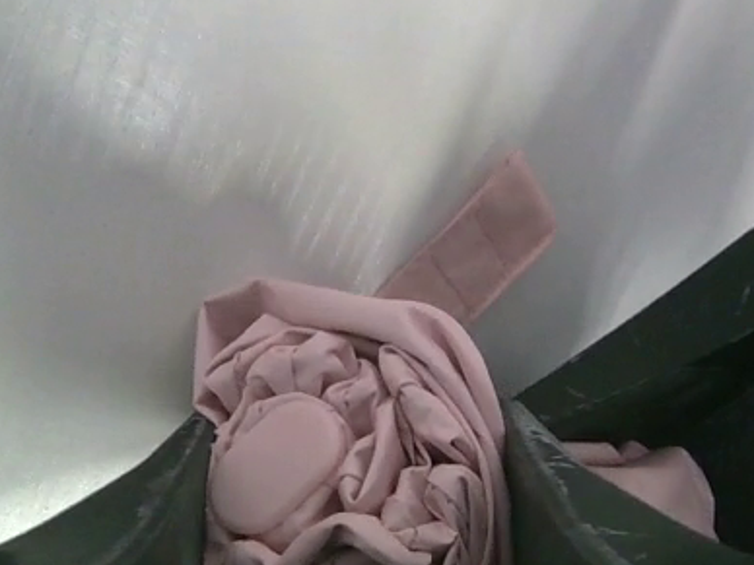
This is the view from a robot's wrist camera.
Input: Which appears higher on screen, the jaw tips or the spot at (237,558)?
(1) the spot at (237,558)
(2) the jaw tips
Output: 2
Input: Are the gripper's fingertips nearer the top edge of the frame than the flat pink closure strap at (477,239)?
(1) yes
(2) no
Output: 2
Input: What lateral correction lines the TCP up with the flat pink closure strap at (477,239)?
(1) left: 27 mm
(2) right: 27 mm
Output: 2
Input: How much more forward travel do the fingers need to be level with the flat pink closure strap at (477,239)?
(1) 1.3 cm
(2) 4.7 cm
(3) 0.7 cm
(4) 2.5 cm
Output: 2
